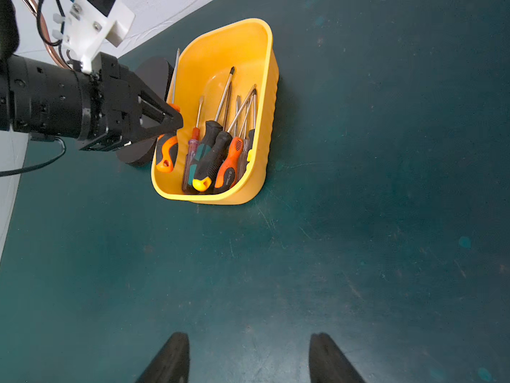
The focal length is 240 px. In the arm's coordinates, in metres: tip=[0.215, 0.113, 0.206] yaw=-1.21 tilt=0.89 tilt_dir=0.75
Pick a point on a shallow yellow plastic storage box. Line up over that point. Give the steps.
Shallow yellow plastic storage box: pixel (237, 45)
Spot straight below the gripper: (317, 320)
Error right in the image ≈ -0.080 m
Error up in the image ≈ 0.378 m
Image right, in the arm's axes = (cos(yaw), sin(yaw)) = (cos(-1.21), sin(-1.21)) = (0.353, -0.936)
Image up, in the arm's axes = (-sin(yaw), cos(yaw)) = (0.936, 0.353)
Move = error right × image right + error up × image up = -0.080 × (0.353, -0.936) + 0.378 × (0.936, 0.353) = (0.326, 0.208) m
Target = tip + move = (0.215, 0.113) + (0.326, 0.208) = (0.541, 0.321) m
Length of the move = √(0.326² + 0.208²) = 0.387 m
Lined up before moving (within 0.02 m)? 0.387 ≥ 0.02, so no
